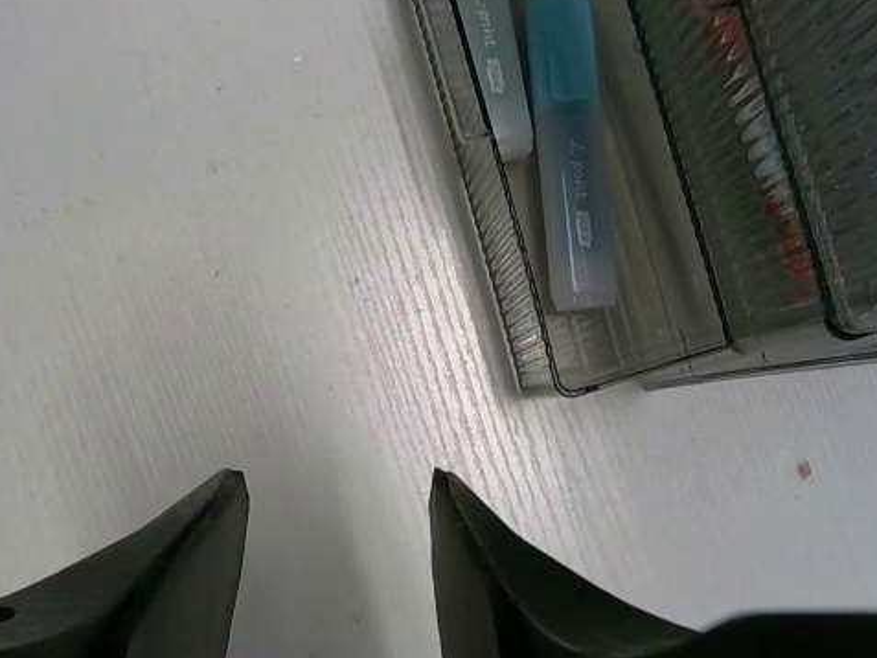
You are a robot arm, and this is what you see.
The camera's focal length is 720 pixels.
Input: Do I correct left or right to get aligned with the light blue pen at (561,45)? Answer in a sentence.
Output: Horizontally, the light blue pen at (561,45) is offset from the gripper to the right.
Input: How far must the jaws travel forward to reach the level of the light blue pen at (561,45)? Answer in a sentence.
Output: Moving straight along its axis, the tool tip reaches the level of the light blue pen at (561,45) after 0.183 meters.
